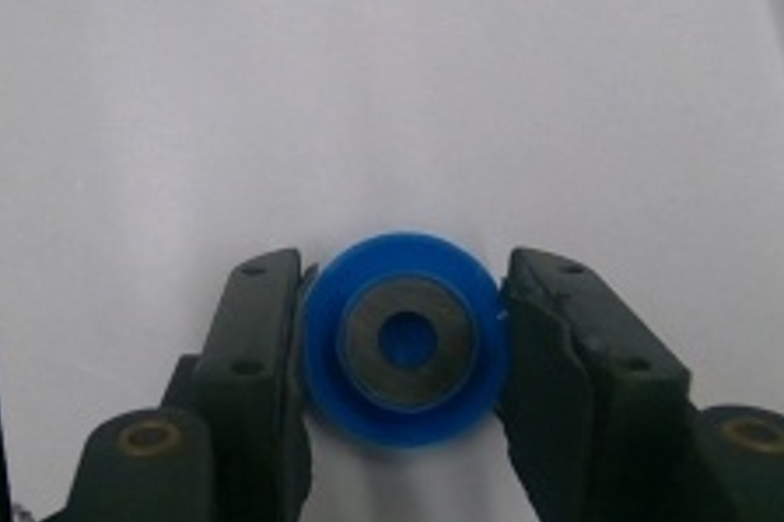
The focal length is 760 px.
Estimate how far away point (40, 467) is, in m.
0.109
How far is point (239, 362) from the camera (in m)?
0.071
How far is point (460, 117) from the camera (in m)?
0.116
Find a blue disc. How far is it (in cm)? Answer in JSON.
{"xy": [404, 310], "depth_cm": 8.9}
